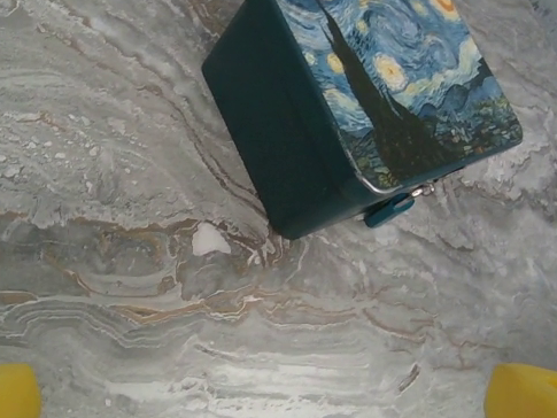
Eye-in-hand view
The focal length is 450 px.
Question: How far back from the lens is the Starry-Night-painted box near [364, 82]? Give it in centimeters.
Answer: approx. 22.9 centimeters

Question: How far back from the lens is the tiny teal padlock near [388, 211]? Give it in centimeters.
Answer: approx. 29.0 centimeters

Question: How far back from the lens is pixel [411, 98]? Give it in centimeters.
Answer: approx. 24.7 centimeters

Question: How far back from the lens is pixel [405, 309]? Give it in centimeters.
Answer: approx. 29.3 centimeters

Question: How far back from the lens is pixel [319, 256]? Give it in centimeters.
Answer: approx. 27.0 centimeters

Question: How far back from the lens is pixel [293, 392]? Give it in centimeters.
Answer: approx. 22.6 centimeters

